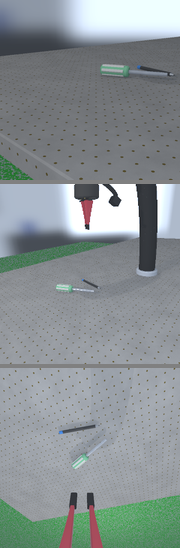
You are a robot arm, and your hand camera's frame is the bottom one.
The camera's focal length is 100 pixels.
Q1. Fingertips: closer than 10 cm to the screwdriver at pixel (85,456)? Answer yes or no.
A1. no

Q2. I'm trying to aim at the pen at pixel (78,429) — tell me the sideways and up/down shift. I need it in cm.
A2. 1.3 to the left / 1.7 up

Q3. How far is the pen at pixel (78,429) from where the picture was taken in cm? Number only.
A3. 27.9

